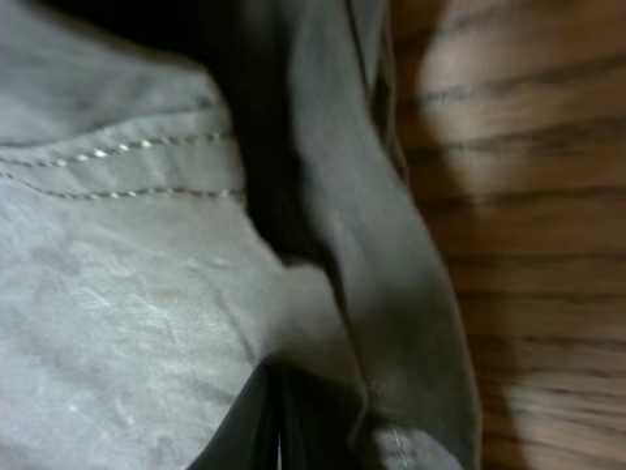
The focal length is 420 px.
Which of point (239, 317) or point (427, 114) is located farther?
point (239, 317)

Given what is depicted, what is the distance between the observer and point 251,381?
0.081 m

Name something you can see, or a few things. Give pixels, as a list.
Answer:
- grey fabric [61,263]

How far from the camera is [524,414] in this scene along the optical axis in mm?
88

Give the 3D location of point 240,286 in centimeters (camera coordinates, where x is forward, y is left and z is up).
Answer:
(9.5, 1.7, -1.2)

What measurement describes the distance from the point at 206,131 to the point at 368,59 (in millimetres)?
34

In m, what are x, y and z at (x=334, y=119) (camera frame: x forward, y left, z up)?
(0.074, -0.004, 0.020)

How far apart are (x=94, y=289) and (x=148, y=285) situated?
0.070 ft

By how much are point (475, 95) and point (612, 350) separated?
50mm

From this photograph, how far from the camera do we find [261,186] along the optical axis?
3.30 inches

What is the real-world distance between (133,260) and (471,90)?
8.4cm

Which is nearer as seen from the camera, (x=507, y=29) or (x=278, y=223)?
(x=507, y=29)

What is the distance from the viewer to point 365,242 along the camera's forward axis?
0.267 feet

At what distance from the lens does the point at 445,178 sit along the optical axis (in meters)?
0.075

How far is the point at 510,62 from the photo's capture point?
0.215 ft

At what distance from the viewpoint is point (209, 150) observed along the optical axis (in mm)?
84

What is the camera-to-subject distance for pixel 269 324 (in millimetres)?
95
